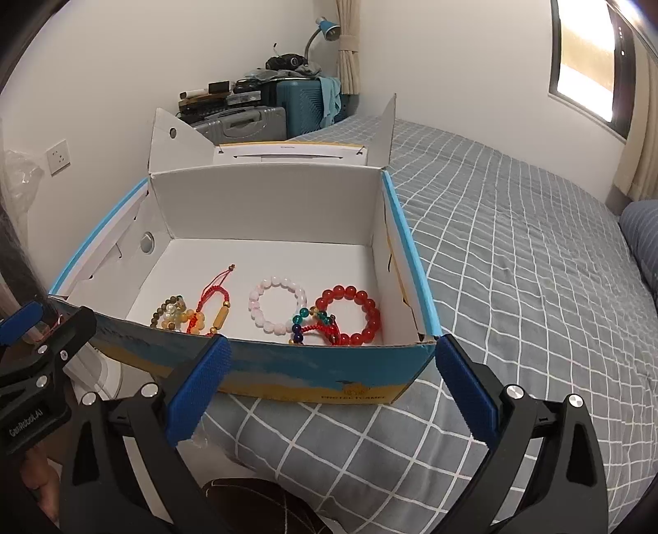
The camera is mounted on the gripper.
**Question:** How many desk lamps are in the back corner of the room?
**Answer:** Just one.

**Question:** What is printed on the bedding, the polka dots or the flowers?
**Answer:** Neither, the grey bedding has a pattern of white grid lines.

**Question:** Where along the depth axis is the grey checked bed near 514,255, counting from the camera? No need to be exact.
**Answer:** 40 cm

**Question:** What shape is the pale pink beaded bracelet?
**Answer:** It is round, like a ring.

